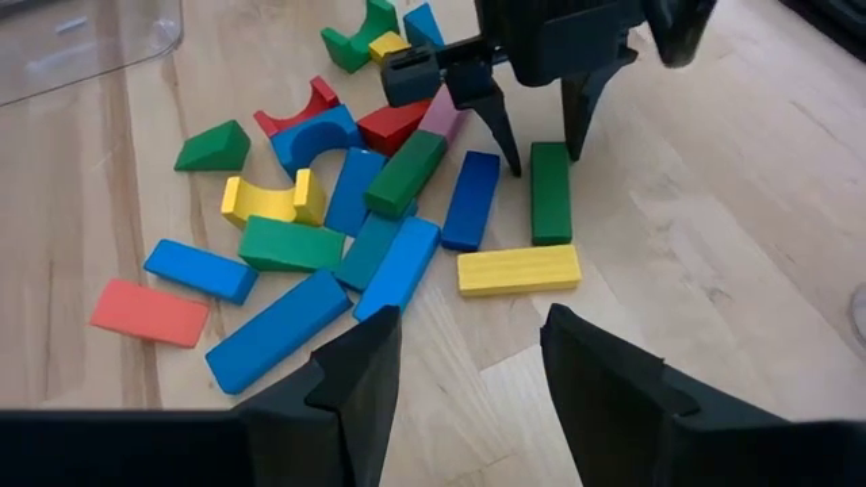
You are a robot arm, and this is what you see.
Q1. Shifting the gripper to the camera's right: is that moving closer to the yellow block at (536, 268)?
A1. Yes

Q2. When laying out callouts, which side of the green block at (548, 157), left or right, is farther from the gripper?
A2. Right

